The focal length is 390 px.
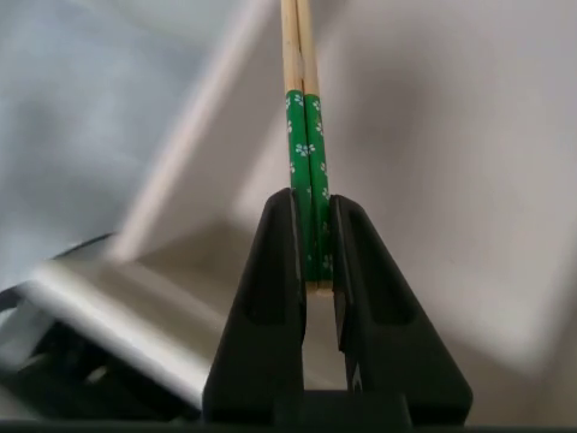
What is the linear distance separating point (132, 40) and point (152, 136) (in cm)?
22.9

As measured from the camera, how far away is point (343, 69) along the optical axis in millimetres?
387

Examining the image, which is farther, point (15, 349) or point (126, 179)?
point (126, 179)

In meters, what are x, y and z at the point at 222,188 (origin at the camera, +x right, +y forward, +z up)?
(-0.059, 0.353, 0.025)

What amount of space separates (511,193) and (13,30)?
110.7 centimetres

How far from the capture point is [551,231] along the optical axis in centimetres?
35.6

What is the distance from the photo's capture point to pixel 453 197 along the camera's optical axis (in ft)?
1.234

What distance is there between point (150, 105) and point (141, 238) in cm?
64.1

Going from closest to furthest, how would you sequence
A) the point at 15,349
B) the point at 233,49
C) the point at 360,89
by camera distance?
the point at 233,49 → the point at 360,89 → the point at 15,349

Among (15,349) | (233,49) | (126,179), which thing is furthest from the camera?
(126,179)

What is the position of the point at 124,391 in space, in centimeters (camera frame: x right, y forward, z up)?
(-24.1, 57.5, -25.7)

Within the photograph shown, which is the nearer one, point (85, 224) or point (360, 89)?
point (360, 89)

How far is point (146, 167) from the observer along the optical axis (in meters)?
0.834

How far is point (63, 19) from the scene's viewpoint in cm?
91.0

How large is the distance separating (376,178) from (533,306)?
0.595 feet

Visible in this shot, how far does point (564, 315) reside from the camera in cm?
34.4

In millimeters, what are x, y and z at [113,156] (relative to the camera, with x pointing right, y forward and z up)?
(-380, 850, 129)

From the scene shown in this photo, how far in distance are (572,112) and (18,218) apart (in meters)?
1.036

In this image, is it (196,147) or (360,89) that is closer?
(196,147)

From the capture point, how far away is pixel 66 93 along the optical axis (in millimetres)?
890

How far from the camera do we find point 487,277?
1.203 feet

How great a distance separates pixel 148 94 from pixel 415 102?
2.130 feet

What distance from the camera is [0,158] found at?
0.924 metres
